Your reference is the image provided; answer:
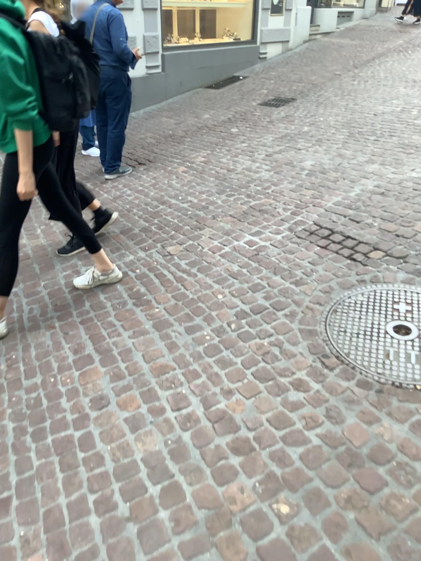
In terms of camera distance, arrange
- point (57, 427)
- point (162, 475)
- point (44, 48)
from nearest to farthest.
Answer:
point (162, 475)
point (57, 427)
point (44, 48)

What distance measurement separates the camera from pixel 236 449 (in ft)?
5.59

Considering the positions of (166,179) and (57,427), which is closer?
(57,427)

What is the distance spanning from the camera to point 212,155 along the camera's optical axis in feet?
15.9

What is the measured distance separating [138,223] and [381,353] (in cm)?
209

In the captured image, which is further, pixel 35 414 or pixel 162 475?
pixel 35 414

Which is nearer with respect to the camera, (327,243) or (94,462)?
(94,462)

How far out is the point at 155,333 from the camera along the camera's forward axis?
7.70ft

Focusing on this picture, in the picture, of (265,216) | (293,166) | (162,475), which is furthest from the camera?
(293,166)

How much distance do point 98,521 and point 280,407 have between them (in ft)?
2.57

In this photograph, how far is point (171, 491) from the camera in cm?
158

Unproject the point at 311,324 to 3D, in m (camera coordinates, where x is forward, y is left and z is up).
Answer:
(2.31, -0.51, -0.25)

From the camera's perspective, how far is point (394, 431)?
5.62ft

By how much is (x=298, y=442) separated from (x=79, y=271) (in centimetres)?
174

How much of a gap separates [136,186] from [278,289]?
219 centimetres

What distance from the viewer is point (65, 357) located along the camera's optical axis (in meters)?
2.24

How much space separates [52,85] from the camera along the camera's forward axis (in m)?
2.04

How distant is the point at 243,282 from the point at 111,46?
102 inches

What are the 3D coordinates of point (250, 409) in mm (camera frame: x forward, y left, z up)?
(1860, -162, -544)

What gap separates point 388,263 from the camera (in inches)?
108

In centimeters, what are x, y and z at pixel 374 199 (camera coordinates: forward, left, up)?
(346, -124, 56)

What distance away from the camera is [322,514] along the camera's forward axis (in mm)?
1465

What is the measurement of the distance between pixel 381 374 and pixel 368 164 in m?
2.64
